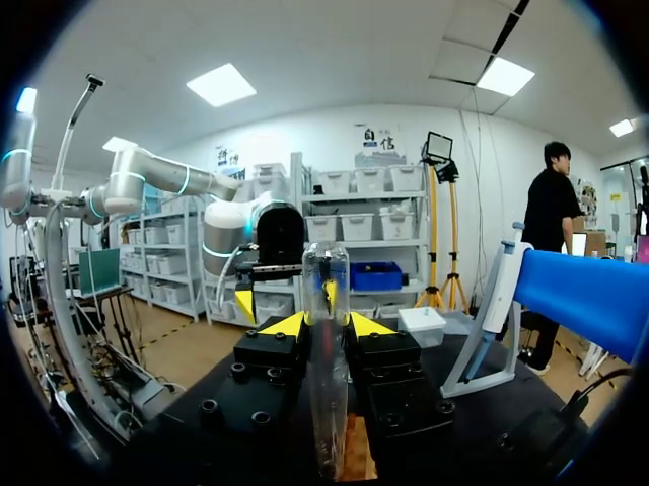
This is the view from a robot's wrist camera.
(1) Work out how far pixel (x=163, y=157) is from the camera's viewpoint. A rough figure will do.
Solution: 287 centimeters
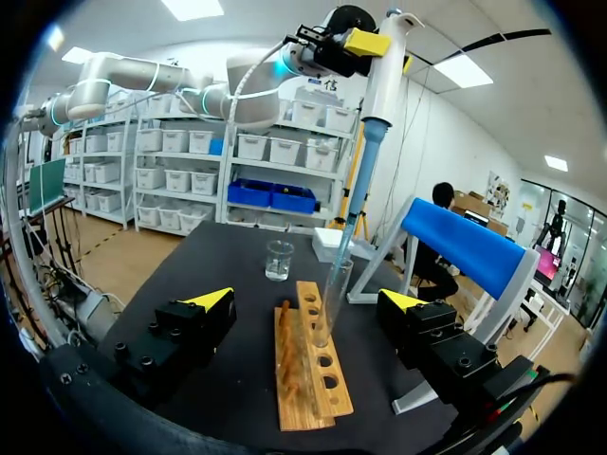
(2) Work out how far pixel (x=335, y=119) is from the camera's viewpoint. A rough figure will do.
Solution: 171 centimeters
